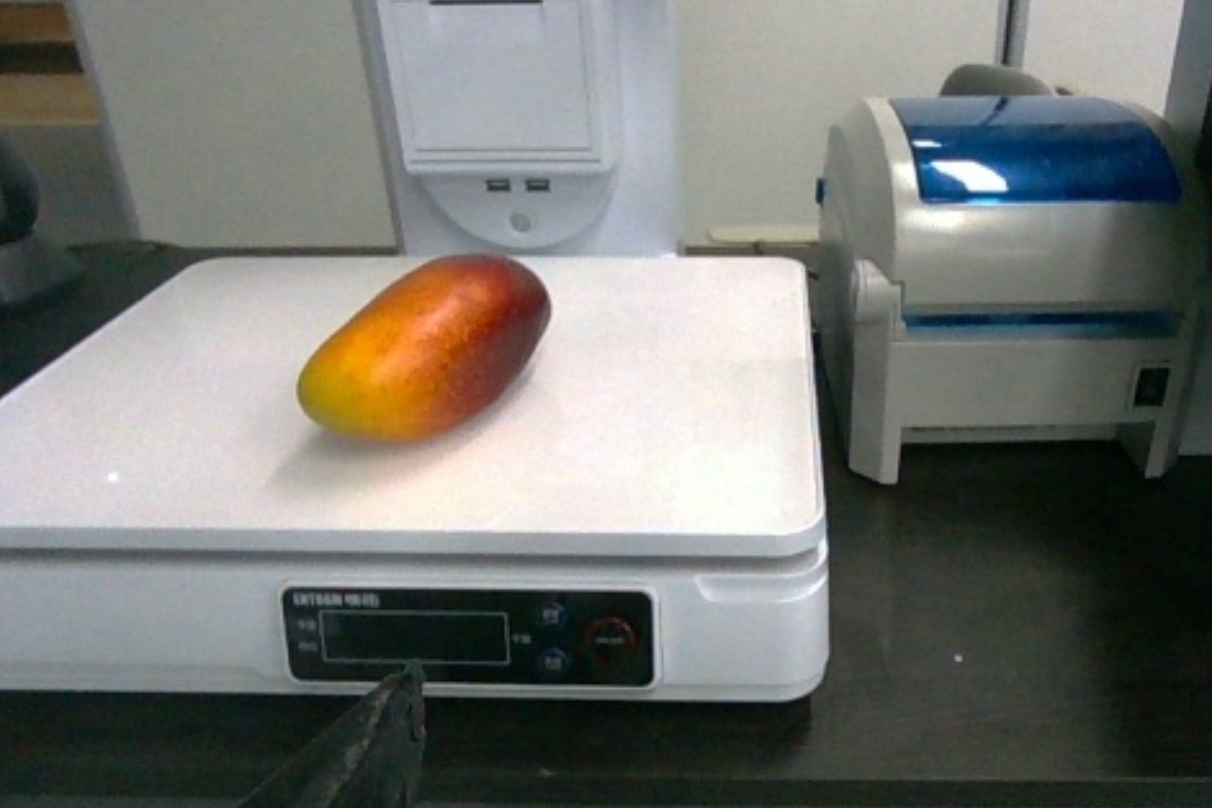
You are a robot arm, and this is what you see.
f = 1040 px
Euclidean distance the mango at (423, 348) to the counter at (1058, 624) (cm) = 28.9
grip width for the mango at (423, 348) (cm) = 5.9
